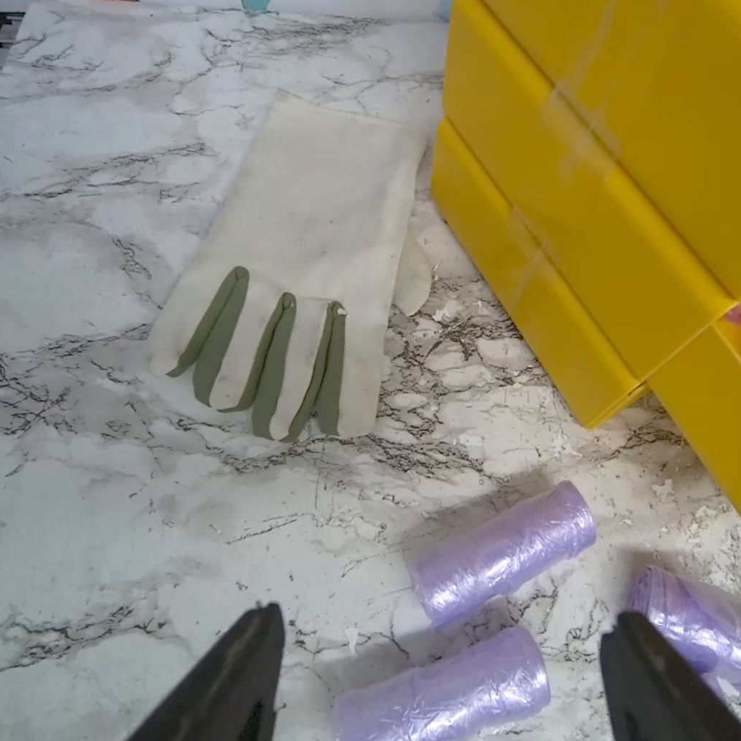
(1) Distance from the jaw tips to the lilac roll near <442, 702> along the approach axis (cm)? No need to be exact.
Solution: 7
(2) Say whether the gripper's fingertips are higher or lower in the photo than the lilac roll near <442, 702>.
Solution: higher
